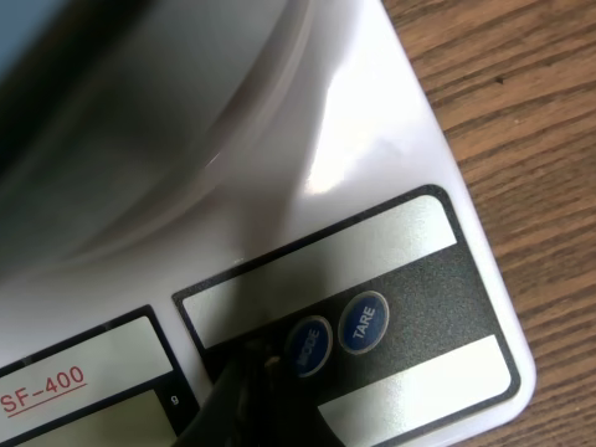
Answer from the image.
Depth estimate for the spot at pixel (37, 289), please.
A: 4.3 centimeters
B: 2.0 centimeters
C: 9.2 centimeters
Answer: C
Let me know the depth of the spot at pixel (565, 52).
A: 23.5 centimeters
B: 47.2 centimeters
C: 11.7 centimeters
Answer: C
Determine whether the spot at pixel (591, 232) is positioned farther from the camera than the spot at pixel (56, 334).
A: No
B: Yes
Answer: B
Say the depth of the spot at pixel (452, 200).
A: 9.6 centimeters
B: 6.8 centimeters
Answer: A
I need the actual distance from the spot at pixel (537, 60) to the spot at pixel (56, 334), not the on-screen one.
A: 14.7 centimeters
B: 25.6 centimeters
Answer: A
